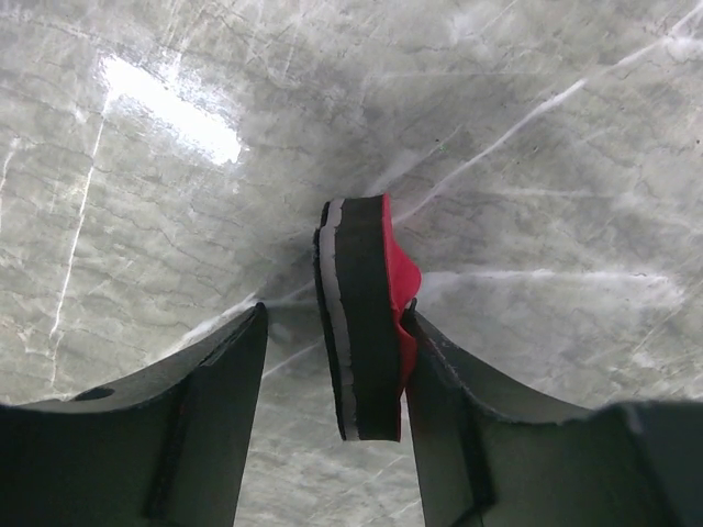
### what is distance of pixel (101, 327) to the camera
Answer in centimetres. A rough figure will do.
approximately 15 centimetres

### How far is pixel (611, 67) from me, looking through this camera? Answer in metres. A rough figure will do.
approximately 0.12 metres

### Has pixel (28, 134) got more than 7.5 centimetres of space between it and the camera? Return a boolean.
true

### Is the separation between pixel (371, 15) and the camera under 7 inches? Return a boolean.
true

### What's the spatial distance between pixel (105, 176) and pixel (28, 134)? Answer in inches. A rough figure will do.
approximately 1 inch

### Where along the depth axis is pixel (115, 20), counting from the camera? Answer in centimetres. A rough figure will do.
approximately 11 centimetres

